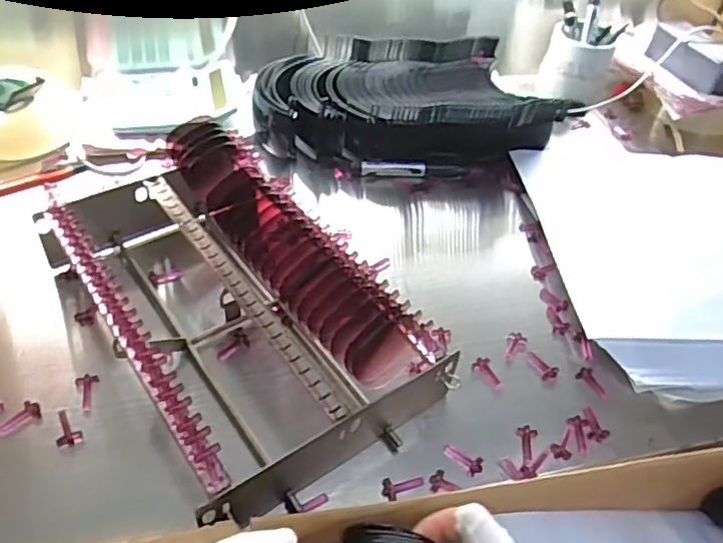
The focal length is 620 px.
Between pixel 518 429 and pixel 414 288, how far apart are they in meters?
0.172

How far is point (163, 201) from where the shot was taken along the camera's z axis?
1.788 ft

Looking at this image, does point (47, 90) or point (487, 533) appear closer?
point (487, 533)

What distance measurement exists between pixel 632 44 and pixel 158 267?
0.738 meters

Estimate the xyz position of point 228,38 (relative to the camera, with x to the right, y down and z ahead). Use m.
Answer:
(-0.176, -0.310, 0.824)

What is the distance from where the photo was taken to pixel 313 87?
2.359 feet

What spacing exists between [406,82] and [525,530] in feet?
1.724

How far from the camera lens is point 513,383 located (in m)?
0.512

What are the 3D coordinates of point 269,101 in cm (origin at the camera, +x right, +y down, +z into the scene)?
(-10.4, -19.3, 70.3)

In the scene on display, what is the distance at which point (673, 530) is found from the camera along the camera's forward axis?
18.21 inches

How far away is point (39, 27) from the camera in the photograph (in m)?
0.833

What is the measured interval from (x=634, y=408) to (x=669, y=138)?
498mm

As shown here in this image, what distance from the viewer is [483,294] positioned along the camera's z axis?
58.1cm

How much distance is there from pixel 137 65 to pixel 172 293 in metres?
0.342

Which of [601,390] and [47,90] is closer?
[601,390]

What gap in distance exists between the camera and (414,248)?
2.524ft

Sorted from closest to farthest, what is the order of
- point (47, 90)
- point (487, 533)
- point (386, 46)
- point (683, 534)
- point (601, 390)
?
point (487, 533), point (683, 534), point (601, 390), point (47, 90), point (386, 46)

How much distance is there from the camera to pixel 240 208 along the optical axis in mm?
627

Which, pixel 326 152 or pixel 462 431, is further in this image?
pixel 326 152

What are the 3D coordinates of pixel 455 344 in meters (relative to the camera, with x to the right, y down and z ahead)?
(0.081, 0.063, 0.536)

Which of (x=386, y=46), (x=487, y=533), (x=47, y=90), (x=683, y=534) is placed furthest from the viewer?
(x=386, y=46)

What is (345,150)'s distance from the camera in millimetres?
708

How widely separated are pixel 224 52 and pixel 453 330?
0.510m
